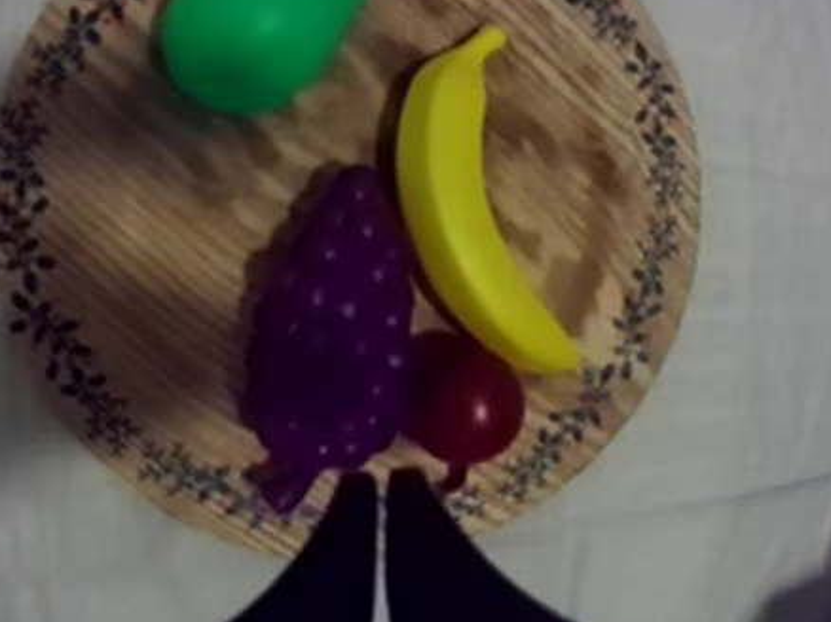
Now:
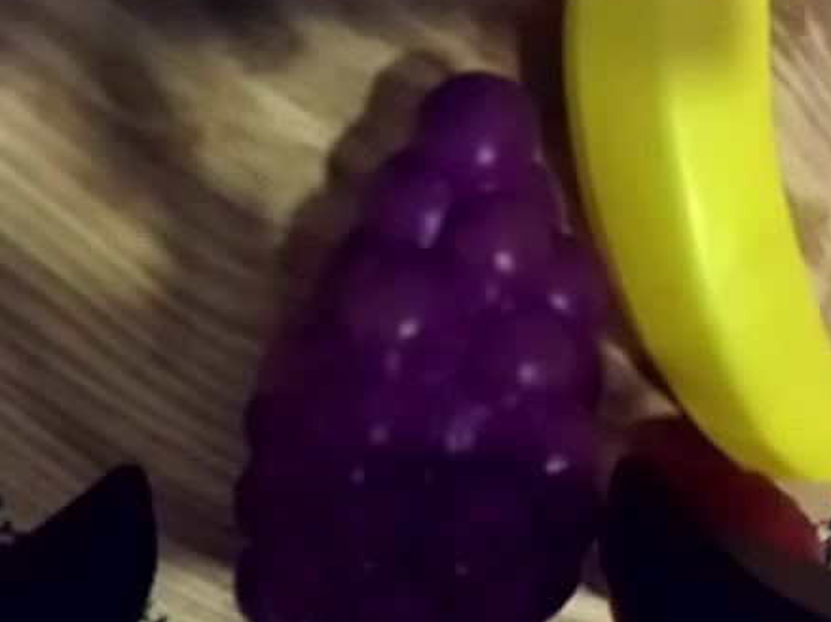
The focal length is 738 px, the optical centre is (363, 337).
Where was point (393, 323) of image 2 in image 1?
[323, 252]
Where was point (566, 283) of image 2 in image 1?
[390, 242]
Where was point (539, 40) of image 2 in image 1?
[385, 156]
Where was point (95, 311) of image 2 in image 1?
[173, 275]
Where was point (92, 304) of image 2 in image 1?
[172, 271]
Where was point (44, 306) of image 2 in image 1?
[147, 271]
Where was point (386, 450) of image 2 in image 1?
[320, 303]
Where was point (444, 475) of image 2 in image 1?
[343, 316]
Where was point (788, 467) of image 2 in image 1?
[515, 347]
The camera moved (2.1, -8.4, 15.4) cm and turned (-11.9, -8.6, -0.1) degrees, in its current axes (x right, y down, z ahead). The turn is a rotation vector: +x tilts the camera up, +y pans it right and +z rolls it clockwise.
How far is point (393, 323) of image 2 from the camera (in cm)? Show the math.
In image 1: (323, 252)
Lens distortion: small
With the camera's turn undone = (323, 252) rotated by (11.9, 8.6, 0.1) degrees = (435, 90)
Disparity in y = 90 − 323 = -233 px
Pixels from centre = 90 − 337 = -247 px
Depth = (focal length × move down − pixels from centre × move ahead) ÷ disparity = (738 × (-8.4) − (-247) × 15.4) ÷ (-233) = (-6199.2 − (-3803.8)) ÷ (-233) = -2395.4 ÷ (-233) = 10.3 cm
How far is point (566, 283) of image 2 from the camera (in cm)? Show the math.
In image 1: (390, 242)
Lens distortion: small
With the camera's turn undone = (390, 242) rotated by (11.9, 8.6, 0.1) degrees = (507, 76)
Disparity in y = 76 − 283 = -207 px
Pixels from centre = 76 − 337 = -261 px
Depth = (focal length × move down − pixels from centre × move ahead) ÷ disparity = (738 × (-8.4) − (-261) × 15.4) ÷ (-207) = (-6199.2 − (-4019.4)) ÷ (-207) = -2179.8 ÷ (-207) = 10.5 cm
